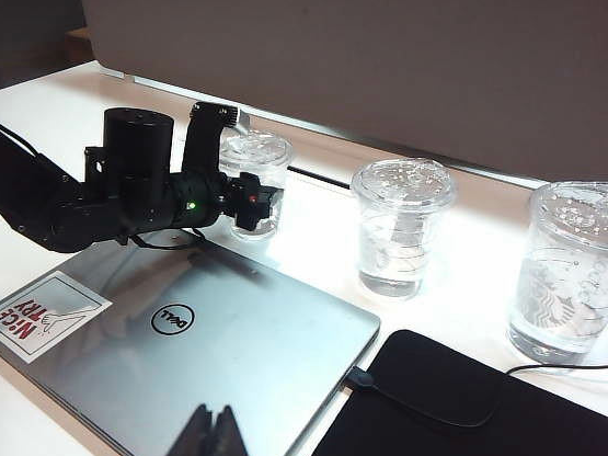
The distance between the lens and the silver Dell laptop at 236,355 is 431 mm.
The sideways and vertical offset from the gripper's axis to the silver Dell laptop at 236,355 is 20 mm to the left and 234 mm down.
